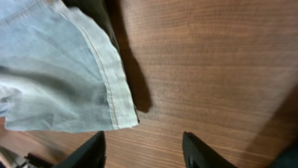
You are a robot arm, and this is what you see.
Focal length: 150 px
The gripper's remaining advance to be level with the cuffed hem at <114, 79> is 9.0 cm.
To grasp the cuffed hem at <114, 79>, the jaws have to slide left.
